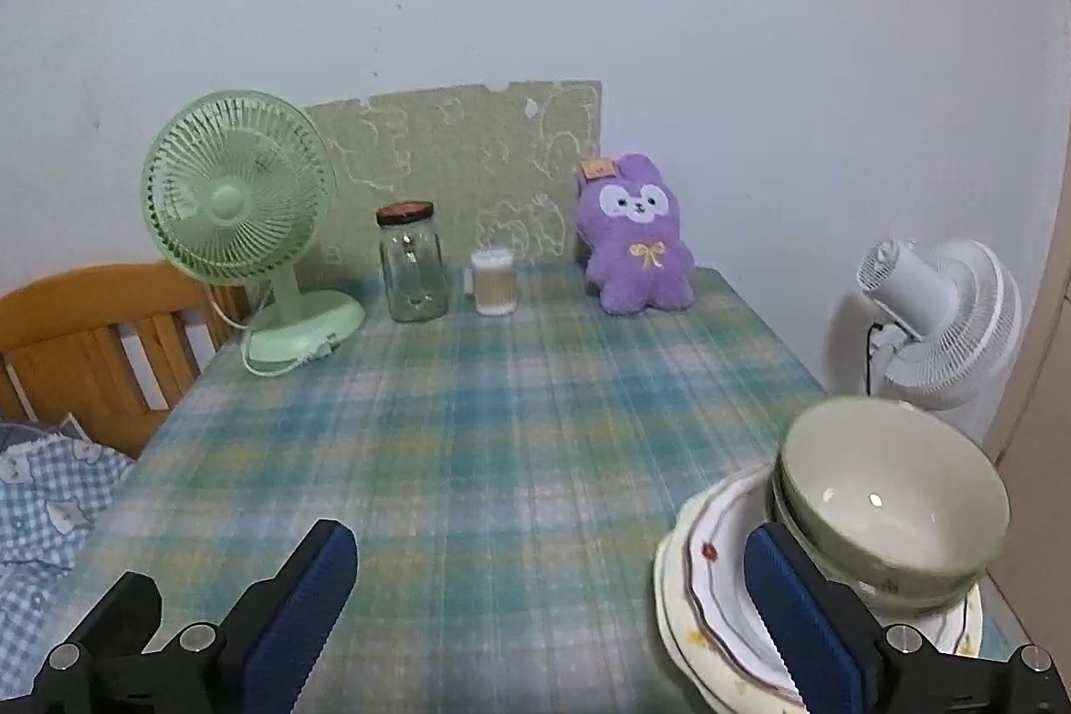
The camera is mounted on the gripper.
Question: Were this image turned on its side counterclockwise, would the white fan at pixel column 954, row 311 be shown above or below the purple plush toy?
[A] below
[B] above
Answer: B

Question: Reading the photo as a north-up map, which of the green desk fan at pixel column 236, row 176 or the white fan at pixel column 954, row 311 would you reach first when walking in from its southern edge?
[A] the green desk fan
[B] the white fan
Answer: B

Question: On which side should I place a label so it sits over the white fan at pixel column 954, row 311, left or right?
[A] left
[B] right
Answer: B

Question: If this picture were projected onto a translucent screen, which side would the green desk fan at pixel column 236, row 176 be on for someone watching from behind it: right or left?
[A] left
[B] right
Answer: B

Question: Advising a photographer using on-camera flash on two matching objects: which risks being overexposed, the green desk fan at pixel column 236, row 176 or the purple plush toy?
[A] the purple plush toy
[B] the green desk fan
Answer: B

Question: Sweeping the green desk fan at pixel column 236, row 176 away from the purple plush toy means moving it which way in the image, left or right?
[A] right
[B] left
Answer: B

